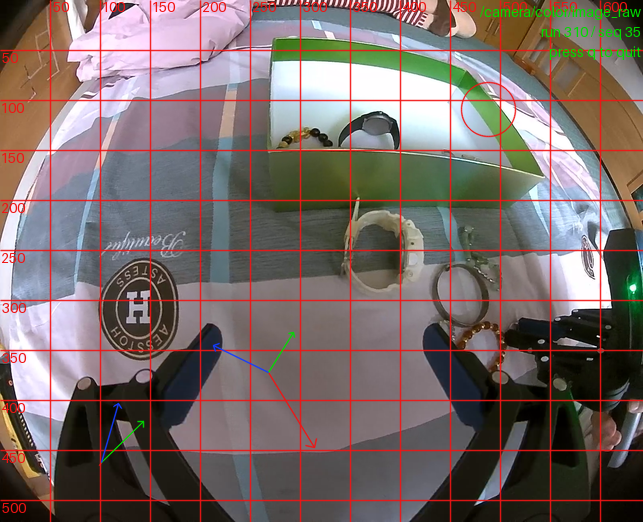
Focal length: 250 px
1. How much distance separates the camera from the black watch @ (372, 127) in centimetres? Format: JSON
{"result_cm": 23.2}
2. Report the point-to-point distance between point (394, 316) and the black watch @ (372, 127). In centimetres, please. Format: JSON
{"result_cm": 19.0}
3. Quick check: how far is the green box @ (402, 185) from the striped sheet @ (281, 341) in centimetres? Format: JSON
{"result_cm": 14.7}
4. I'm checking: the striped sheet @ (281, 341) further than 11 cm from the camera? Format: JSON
{"result": true}
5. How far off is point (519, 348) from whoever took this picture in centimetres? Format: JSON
{"result_cm": 16.0}
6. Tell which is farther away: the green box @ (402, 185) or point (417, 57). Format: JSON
{"result": "point (417, 57)"}
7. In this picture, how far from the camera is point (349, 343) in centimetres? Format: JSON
{"result_cm": 16.7}
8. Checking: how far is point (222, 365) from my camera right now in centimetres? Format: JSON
{"result_cm": 15.0}
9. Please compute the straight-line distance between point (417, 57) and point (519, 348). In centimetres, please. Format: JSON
{"result_cm": 35.9}
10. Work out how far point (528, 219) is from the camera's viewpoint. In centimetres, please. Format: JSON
{"result_cm": 23.9}
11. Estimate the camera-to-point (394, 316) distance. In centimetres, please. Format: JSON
{"result_cm": 17.8}
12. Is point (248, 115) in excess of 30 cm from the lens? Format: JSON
{"result": false}
